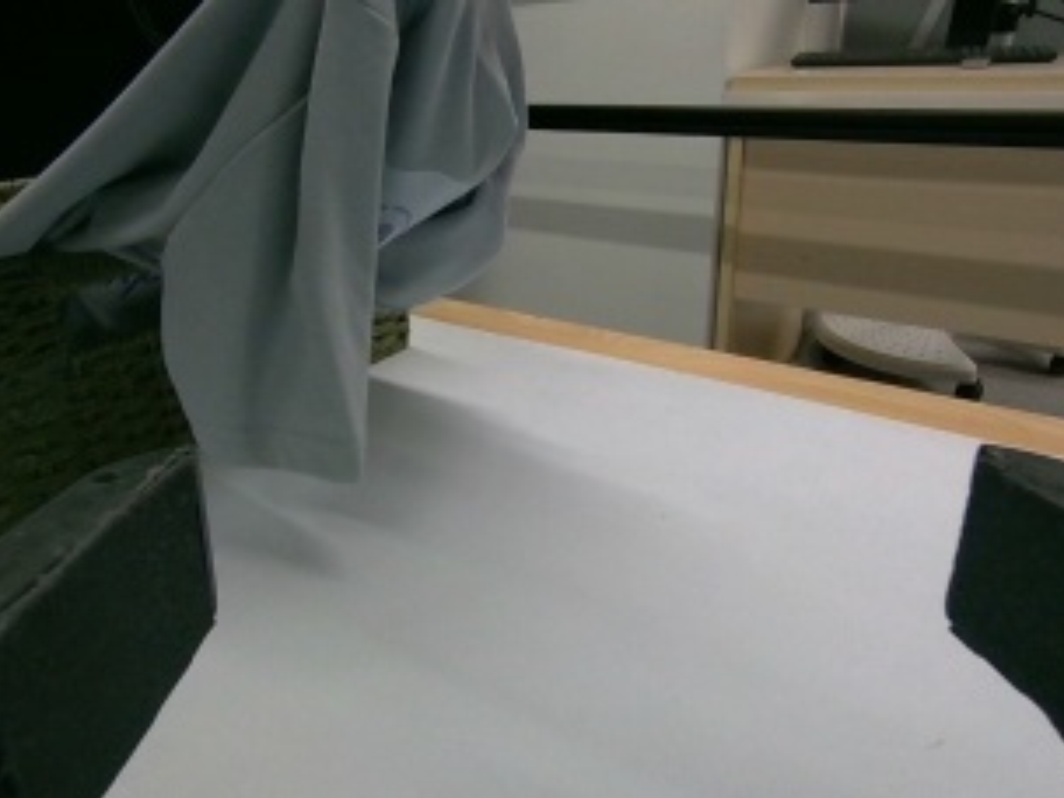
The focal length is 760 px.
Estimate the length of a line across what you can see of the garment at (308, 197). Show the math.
Actual size ≈ 16.4 cm
Endpoints: (137, 78), (445, 292)
Apparent size = √((445 - 137)² + (292 - 78)²) = 375 px
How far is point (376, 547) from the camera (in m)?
0.33
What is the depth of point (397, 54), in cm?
28.5
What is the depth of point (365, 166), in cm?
27.1
